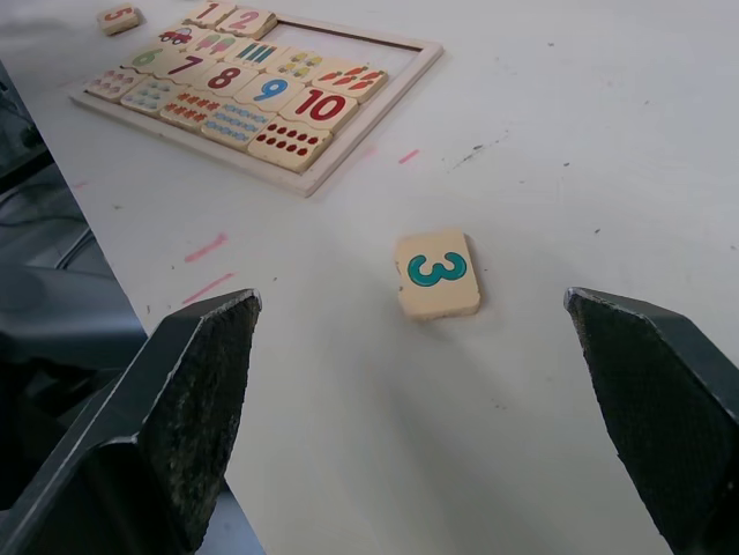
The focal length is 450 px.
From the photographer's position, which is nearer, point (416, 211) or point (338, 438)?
point (338, 438)

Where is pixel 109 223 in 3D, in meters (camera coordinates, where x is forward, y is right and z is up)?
(0.213, -0.124, 0.025)

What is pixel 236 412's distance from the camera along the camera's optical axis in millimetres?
87

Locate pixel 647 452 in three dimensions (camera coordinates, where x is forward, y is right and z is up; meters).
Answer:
(0.075, 0.047, -0.030)

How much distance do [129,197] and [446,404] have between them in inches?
7.18

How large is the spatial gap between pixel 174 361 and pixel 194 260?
13.4cm

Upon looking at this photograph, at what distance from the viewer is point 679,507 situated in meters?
0.07

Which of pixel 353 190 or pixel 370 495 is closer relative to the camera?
pixel 370 495

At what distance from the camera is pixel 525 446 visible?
12.7 centimetres

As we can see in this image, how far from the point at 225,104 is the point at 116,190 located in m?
0.07

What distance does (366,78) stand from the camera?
24.1 centimetres

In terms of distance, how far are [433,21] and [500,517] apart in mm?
268

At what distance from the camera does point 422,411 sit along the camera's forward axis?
0.14 m

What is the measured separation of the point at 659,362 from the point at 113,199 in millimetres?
236

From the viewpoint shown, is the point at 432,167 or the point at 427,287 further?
the point at 432,167

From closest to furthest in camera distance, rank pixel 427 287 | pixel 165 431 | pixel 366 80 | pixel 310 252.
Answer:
pixel 165 431
pixel 427 287
pixel 310 252
pixel 366 80

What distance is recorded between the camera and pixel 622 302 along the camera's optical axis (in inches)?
3.36

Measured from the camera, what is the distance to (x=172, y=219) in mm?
207

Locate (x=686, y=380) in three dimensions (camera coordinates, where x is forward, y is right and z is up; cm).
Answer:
(6.5, 4.7, -1.5)

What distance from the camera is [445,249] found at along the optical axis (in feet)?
0.56

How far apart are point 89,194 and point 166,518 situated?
0.22m

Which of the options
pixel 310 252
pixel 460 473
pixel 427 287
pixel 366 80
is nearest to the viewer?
pixel 460 473

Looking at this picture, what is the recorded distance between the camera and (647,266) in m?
0.15
